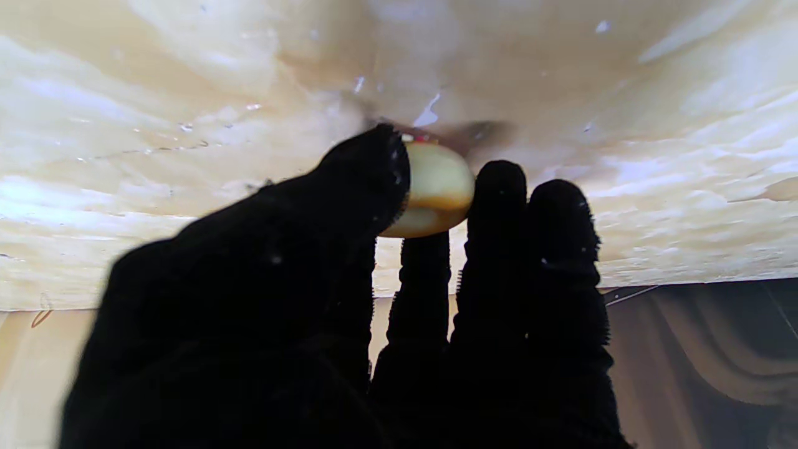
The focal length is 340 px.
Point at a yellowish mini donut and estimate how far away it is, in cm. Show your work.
Pixel: (441, 176)
Endpoints: (420, 236), (446, 147)
Apparent size = √((446 - 420)² + (236 - 147)²) = 93 px
Physical size ≈ 3.0 cm
Distance from the camera = focal length · physical size / apparent size = 340 · 3.0 / 93 = 11.0 cm
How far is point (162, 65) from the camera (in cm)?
7.7
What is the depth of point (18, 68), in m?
0.076
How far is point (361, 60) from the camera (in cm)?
7.8
